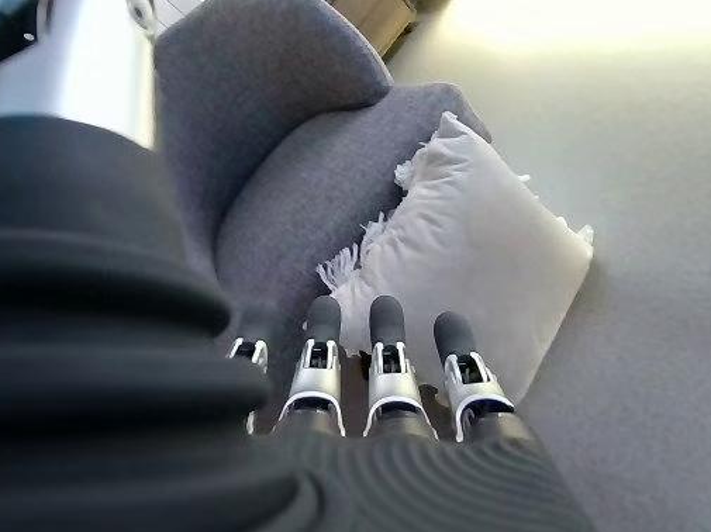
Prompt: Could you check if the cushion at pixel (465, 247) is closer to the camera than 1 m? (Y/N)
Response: Y.

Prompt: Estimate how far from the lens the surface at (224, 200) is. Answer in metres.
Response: 1.166

